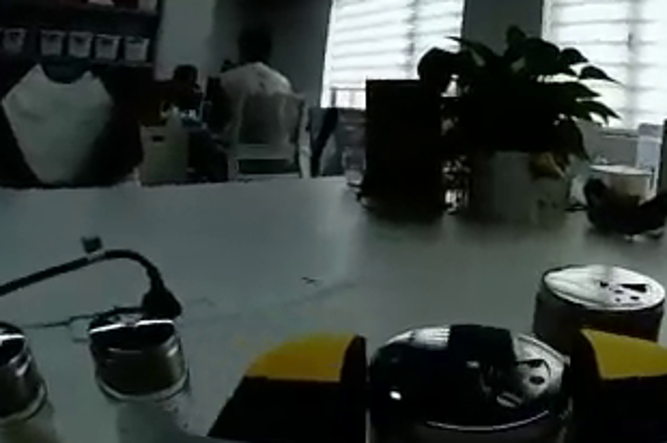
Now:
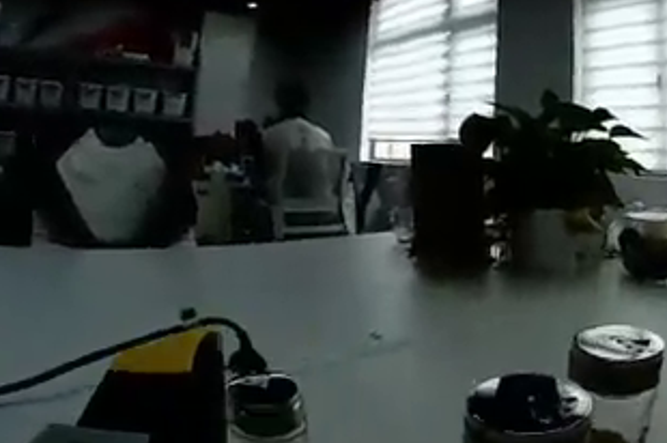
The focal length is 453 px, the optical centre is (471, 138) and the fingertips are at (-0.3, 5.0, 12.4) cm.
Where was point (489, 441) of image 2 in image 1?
[412, 437]
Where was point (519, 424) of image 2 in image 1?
[458, 409]
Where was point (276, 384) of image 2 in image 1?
[152, 327]
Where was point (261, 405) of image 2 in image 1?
[128, 351]
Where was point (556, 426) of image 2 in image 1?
[511, 417]
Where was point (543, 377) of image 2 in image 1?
[494, 331]
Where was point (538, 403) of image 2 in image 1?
[486, 371]
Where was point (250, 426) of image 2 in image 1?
[118, 380]
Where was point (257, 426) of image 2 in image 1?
[125, 380]
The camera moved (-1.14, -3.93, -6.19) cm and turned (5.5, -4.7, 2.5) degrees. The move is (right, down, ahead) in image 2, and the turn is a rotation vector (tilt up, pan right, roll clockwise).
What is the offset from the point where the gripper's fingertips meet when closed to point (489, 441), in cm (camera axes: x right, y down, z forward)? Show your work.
Same point in image 1: (412, 437)
Lens distortion: too large to triangulate
Estimated depth ~ 14.4 cm
Right of the camera ~ 0.7 cm
Down from the camera ~ 11.6 cm
From the fingertips = (right, down, depth) - fingertips = (0.7, 11.6, 14.4) - (-0.3, 5.0, 12.4) = (1.0, 6.6, 2.0) cm
Between the fingers? no
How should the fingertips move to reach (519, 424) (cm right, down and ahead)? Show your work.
Same point in image 1: (458, 409)
Lens distortion: too large to triangulate
Estimated depth ~ 14.7 cm
Right of the camera ~ 1.8 cm
Down from the camera ~ 10.9 cm
From the fingertips = (right, down, depth) - fingertips = (1.8, 10.9, 14.7) - (-0.3, 5.0, 12.4) = (2.1, 5.9, 2.3) cm
Between the fingers? no
